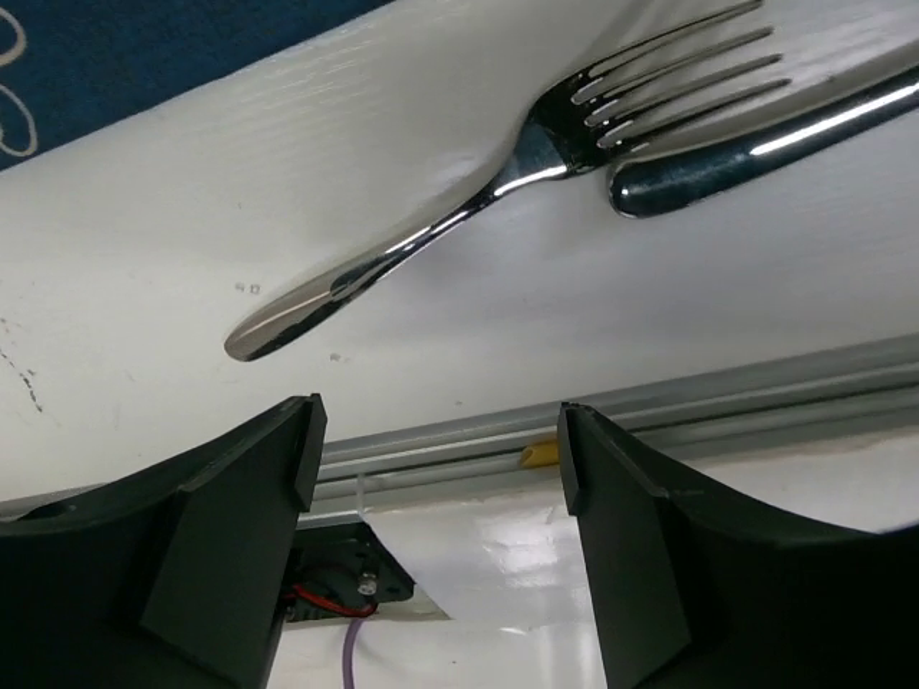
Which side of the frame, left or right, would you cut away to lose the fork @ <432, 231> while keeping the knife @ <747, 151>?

left

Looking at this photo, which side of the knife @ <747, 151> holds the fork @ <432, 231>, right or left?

left

